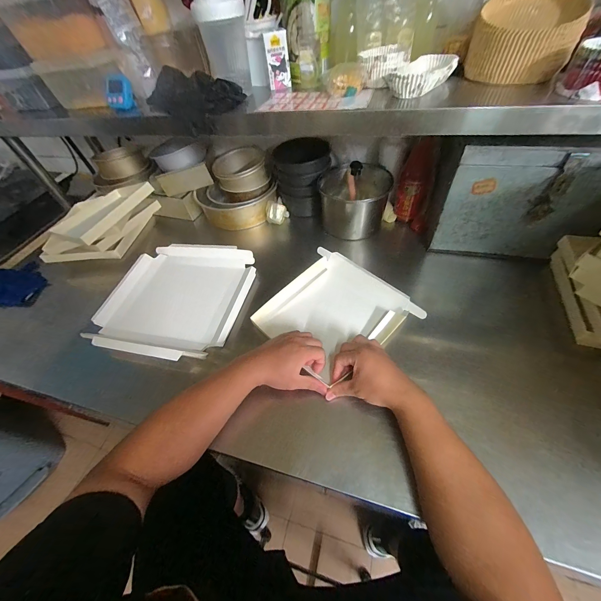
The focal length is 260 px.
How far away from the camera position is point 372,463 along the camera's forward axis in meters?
0.399

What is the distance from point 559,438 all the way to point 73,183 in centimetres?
155.3

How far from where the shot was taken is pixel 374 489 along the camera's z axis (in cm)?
38.3

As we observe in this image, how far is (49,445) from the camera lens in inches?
42.85

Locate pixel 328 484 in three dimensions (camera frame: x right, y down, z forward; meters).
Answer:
(0.042, 0.278, 0.394)

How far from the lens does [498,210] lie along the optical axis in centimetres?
54.5

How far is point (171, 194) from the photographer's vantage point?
2.641ft

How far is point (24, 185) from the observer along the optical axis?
965 mm

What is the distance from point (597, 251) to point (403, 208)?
0.392 metres

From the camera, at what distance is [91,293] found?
83.1 cm

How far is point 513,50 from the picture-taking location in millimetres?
410

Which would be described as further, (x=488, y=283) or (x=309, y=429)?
(x=488, y=283)

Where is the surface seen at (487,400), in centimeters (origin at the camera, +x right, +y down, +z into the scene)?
(30.9, 16.6, 43.2)

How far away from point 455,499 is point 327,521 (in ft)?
2.781

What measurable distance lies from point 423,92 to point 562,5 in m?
0.243

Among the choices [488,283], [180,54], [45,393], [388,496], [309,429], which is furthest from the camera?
[45,393]

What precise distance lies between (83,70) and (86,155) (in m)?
0.551

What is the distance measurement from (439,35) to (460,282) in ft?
1.796

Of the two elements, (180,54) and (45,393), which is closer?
(180,54)

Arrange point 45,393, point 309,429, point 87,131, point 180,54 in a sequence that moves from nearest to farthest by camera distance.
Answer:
point 309,429 → point 180,54 → point 87,131 → point 45,393

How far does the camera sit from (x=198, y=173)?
78.2 centimetres

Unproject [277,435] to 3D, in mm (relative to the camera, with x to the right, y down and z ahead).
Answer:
(-38, 227, 439)
